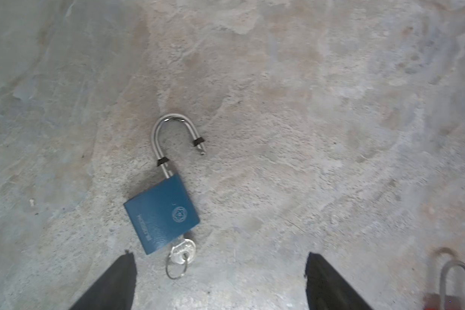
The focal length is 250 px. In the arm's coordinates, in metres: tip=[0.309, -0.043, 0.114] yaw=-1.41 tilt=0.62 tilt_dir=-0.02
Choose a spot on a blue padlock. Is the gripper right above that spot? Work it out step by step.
Blue padlock: pixel (162, 213)
Where the gripper would land: (199, 210)
Offset right in the image ≈ -0.027 m
Offset up in the image ≈ 0.001 m
Image right, in the arm's axes = (cos(yaw), sin(yaw)) = (cos(-1.41), sin(-1.41)) = (0.160, -0.987)
Image up, in the arm's axes = (-sin(yaw), cos(yaw)) = (0.987, 0.160)
Move = offset right * image right + offset up * image up = -0.027 * (0.160, -0.987) + 0.001 * (0.987, 0.160) = (-0.003, 0.027) m
Target = tip + move = (0.309, -0.043) + (-0.003, 0.027) = (0.306, -0.016) m
Distance to move = sqrt((-0.003)^2 + 0.027^2) = 0.027 m
Lined up (within 0.02 m)? 0.027 >= 0.02, so no
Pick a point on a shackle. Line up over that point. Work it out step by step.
Shackle: pixel (162, 160)
Where the gripper would land: (199, 210)
Offset right in the image ≈ -0.028 m
Offset up in the image ≈ 0.037 m
Image right, in the arm's axes = (cos(yaw), sin(yaw)) = (cos(-1.41), sin(-1.41)) = (0.160, -0.987)
Image up, in the arm's axes = (-sin(yaw), cos(yaw)) = (0.987, 0.160)
Move = offset right * image right + offset up * image up = -0.028 * (0.160, -0.987) + 0.037 * (0.987, 0.160) = (0.032, 0.034) m
Target = tip + move = (0.309, -0.043) + (0.032, 0.034) = (0.341, -0.009) m
Distance to move = sqrt(0.032^2 + 0.034^2) = 0.047 m
Already lined up (within 0.02 m)? 0.047 >= 0.02, so no
